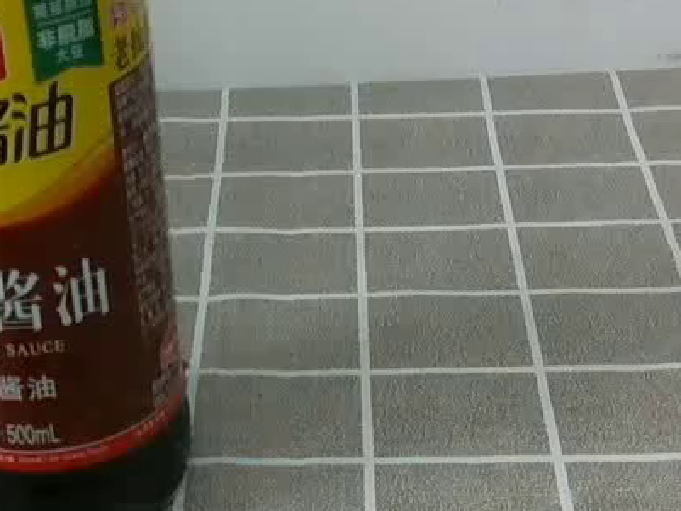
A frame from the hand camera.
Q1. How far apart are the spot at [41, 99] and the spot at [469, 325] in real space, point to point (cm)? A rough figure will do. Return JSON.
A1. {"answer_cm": 18}

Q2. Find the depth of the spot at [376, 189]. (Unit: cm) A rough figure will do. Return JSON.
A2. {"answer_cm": 51}

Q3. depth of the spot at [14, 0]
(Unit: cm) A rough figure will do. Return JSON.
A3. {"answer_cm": 29}

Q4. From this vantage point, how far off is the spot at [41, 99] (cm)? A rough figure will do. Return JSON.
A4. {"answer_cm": 30}

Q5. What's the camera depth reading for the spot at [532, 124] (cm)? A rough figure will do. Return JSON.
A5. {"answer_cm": 55}

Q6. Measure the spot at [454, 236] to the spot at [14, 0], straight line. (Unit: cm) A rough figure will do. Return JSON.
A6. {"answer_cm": 22}

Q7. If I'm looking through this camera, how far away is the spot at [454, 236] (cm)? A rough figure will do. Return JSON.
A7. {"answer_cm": 48}

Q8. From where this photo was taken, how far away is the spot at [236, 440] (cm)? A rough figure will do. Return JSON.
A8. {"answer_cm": 40}

